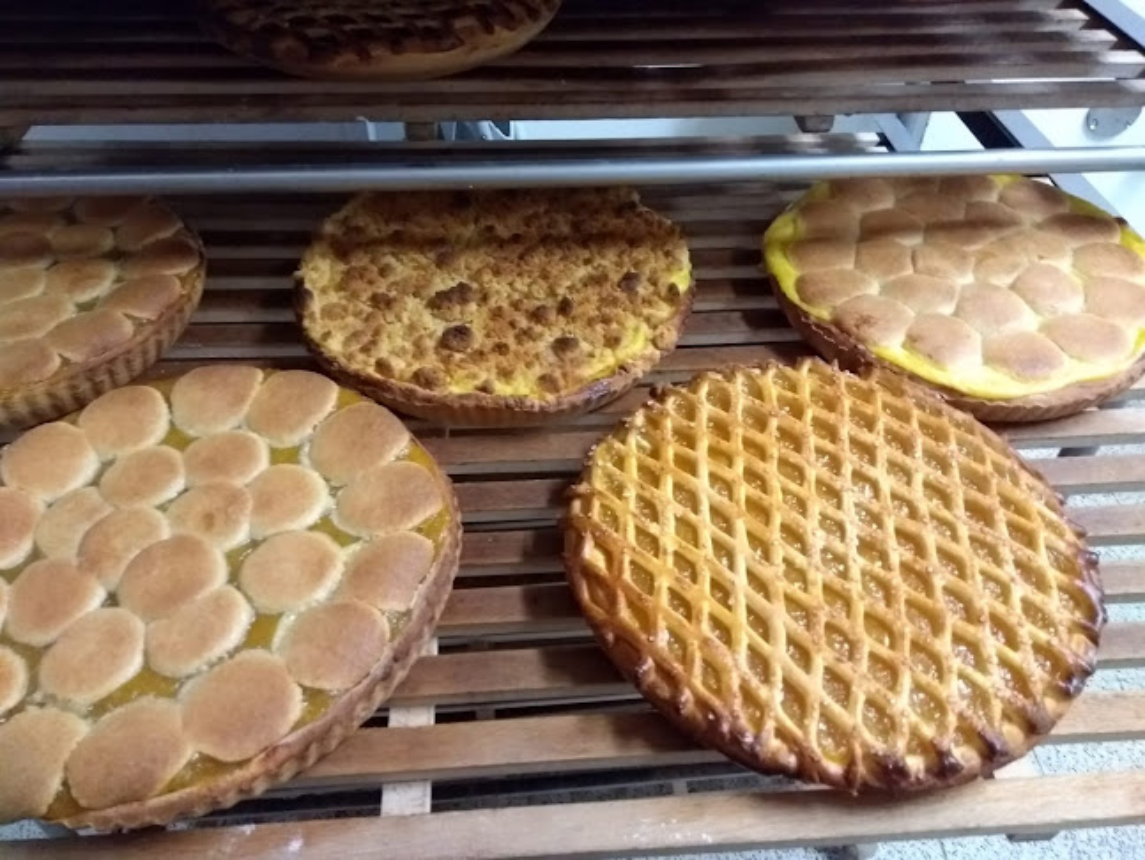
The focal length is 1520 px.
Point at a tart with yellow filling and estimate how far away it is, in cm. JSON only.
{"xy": [496, 299], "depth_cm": 97.2}
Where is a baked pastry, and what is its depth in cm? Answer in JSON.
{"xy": [832, 577], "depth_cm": 81.2}
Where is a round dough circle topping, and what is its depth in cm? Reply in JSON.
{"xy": [130, 754], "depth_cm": 73.0}
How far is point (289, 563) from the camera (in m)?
0.800
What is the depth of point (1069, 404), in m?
0.921
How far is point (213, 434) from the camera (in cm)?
87.1
